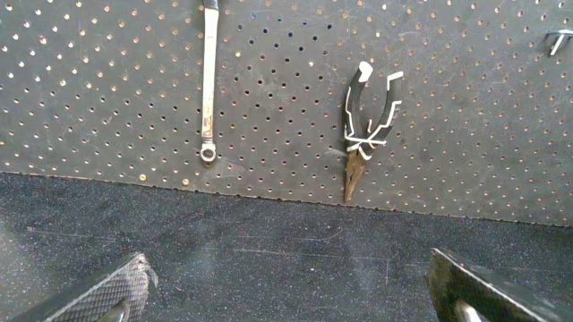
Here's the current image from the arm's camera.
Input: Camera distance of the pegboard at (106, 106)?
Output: 32.3 centimeters.
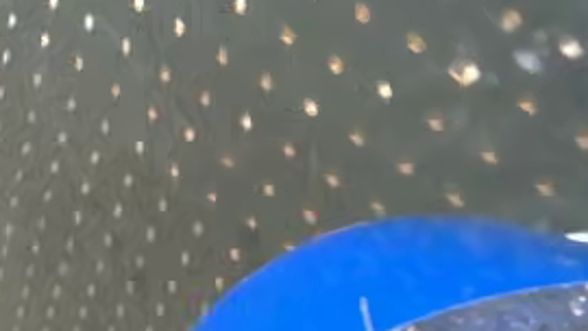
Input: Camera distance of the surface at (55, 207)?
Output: 33.2 centimeters.
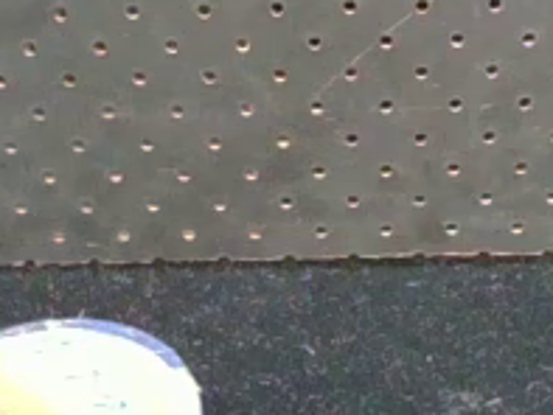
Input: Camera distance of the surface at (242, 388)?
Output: 31.3 centimeters.
